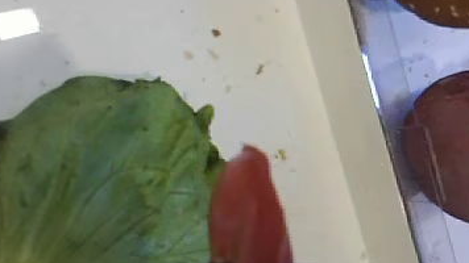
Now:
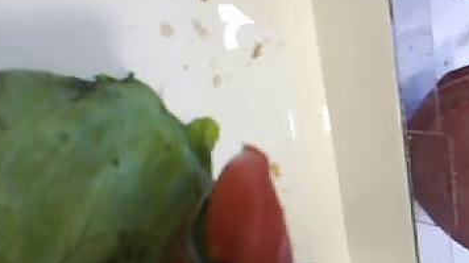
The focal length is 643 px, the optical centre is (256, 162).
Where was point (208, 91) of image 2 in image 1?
[222, 96]
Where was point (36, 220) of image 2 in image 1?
[93, 153]
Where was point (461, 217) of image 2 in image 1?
[446, 192]
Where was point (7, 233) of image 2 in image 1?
[76, 158]
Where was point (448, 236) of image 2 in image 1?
[442, 210]
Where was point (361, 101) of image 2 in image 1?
[348, 103]
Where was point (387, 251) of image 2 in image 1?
[387, 221]
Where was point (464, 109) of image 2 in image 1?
[433, 104]
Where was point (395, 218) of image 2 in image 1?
[387, 193]
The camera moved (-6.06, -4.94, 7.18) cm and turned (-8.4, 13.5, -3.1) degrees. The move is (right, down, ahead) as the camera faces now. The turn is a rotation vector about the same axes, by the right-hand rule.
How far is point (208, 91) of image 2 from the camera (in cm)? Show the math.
In image 1: (222, 96)
Lens distortion: small
Without the rotation = (222, 96) rotated by (8.4, -13.5, 3.1) degrees = (69, -13)
Disparity in x = 69 − 208 = -139 px
Pixels from centre = 69 − 256 = -187 px
Depth = (focal length × move right − pixels from centre × move ahead) / disparity = (643 × (-6.06) − (-187) × 7.18) / (-139) = (-3896.58 − (-1342.66)) / (-139) = -2553.92 / (-139) = 18.4 cm
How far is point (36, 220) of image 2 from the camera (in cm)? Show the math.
In image 1: (93, 153)
Lens distortion: small
Without the rotation = (93, 153) rotated by (8.4, -13.5, 3.1) degrees = (-82, 38)
Disparity in y = 38 − 220 = -182 px
Pixels from centre = 38 − 162 = -124 px
Depth = (focal length × move down − pixels from centre × move ahead) / disparity = (643 × (-4.94) − (-124) × 7.18) / (-182) = (-3176.42 − (-890.32)) / (-182) = -2286.1 / (-182) = 12.6 cm
